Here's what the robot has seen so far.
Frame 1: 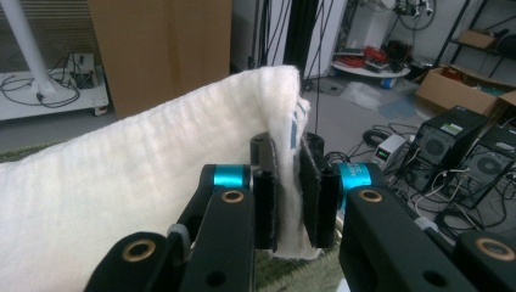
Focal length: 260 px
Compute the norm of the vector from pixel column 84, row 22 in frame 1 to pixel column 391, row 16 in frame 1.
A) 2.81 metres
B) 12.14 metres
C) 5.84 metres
A
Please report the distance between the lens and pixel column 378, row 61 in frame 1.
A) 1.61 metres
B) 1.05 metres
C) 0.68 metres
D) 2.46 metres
D
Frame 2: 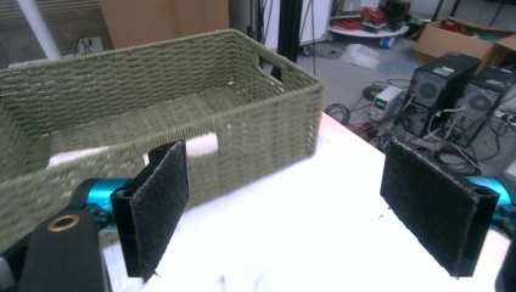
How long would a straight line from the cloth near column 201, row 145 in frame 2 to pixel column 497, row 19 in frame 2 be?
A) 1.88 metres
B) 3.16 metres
B
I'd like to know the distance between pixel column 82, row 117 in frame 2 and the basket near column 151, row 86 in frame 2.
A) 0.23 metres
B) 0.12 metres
B
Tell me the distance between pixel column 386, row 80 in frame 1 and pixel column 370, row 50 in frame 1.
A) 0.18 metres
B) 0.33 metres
B
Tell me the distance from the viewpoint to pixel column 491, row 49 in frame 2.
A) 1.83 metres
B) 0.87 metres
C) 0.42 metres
A
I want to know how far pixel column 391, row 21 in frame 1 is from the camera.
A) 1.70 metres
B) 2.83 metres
B
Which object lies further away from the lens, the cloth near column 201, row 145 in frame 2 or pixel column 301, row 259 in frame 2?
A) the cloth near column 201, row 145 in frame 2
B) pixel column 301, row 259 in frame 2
A
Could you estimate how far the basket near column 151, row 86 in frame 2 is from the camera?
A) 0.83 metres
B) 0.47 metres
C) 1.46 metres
B
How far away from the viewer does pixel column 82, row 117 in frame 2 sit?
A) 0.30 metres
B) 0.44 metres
B
